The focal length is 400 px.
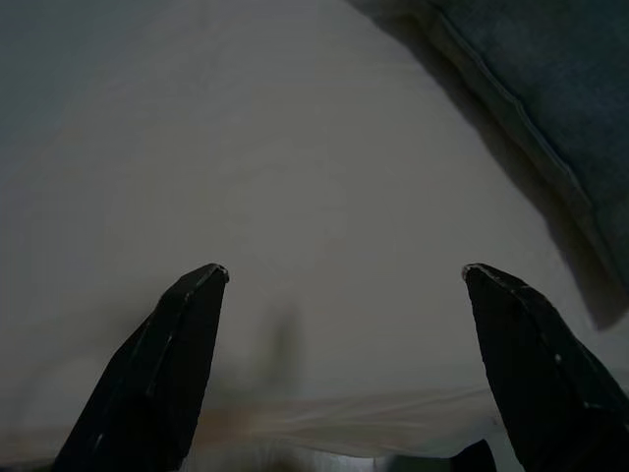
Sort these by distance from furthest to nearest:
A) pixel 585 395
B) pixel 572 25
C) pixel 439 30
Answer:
pixel 439 30
pixel 572 25
pixel 585 395

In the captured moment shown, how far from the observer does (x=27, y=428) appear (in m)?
0.24

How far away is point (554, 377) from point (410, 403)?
0.723ft

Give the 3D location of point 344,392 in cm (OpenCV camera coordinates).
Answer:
(1.7, 10.3, 25.9)

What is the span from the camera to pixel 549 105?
0.954ft

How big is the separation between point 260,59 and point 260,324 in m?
0.26

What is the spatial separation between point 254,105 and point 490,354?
32.0 cm

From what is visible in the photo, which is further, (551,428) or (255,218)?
(255,218)

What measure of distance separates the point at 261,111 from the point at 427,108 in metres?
0.15

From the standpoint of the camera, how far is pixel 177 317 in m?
0.08

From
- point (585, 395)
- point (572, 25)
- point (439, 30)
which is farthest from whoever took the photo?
point (439, 30)

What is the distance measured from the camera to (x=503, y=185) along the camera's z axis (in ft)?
1.07

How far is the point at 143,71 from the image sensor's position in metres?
0.38

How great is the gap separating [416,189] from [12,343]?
0.996ft

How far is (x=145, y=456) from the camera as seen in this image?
6.9 centimetres

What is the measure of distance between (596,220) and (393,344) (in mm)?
167

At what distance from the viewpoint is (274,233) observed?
0.984ft

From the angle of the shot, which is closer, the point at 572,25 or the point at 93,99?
the point at 572,25

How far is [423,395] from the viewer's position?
0.27m

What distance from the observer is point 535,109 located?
0.30 meters

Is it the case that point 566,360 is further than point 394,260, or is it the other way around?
point 394,260

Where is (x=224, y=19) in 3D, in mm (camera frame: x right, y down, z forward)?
(-99, -227, 420)

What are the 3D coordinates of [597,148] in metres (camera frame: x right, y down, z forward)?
(0.190, -0.059, 0.272)
